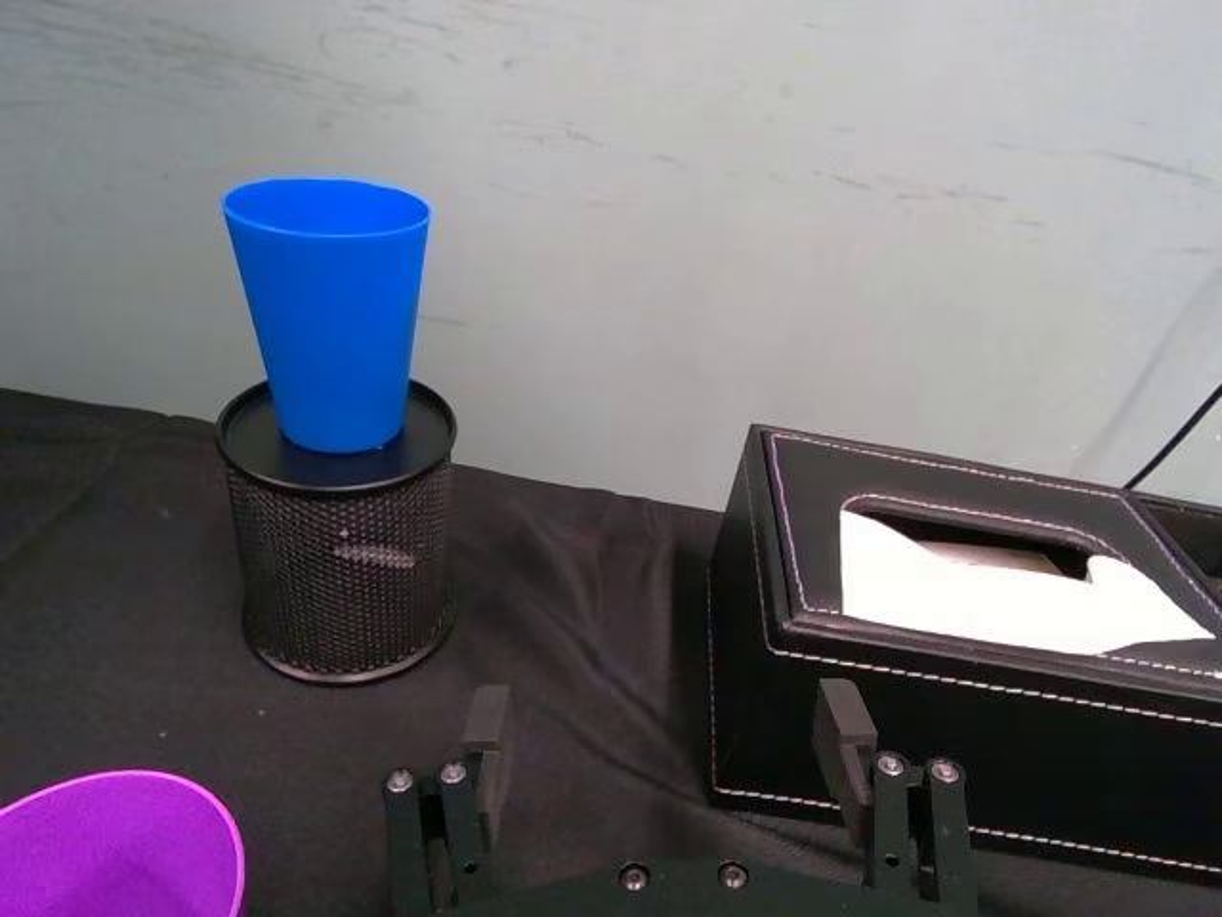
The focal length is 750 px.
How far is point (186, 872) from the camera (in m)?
0.181
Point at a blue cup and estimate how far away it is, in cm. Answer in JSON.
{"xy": [329, 249], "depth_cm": 21.7}
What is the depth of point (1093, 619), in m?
0.247
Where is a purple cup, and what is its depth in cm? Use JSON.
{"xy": [121, 841], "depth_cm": 17.9}
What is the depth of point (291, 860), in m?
0.238
